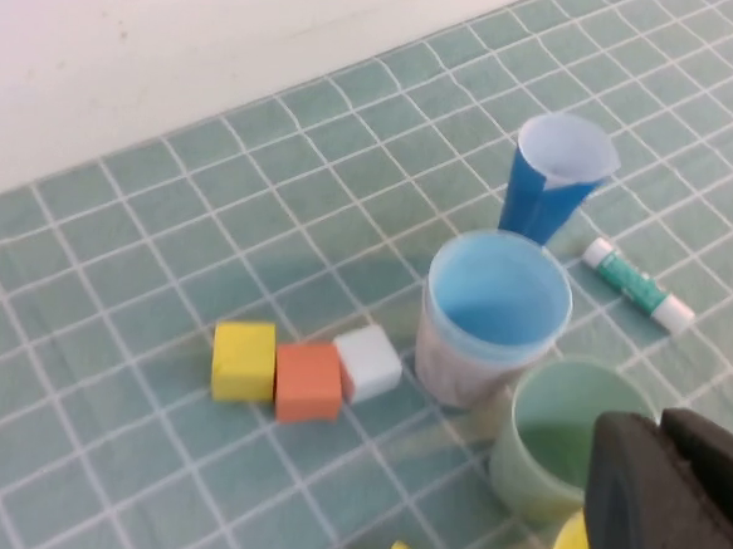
- Identify the one closer to the camera: the spot at pixel [707, 157] or the spot at pixel [578, 398].
- the spot at pixel [578, 398]
- Identify the one closer to the camera: the spot at pixel [636, 398] or the spot at pixel [66, 187].
- the spot at pixel [636, 398]
- Identify the one closer to the camera: the spot at pixel [269, 363] or the spot at pixel [679, 429].
- the spot at pixel [679, 429]
- camera to the spot at pixel [653, 357] distance pls
- 51.7cm
- How far are the spot at pixel [636, 398] and the spot at pixel [707, 157] from each other?
- 32.0cm
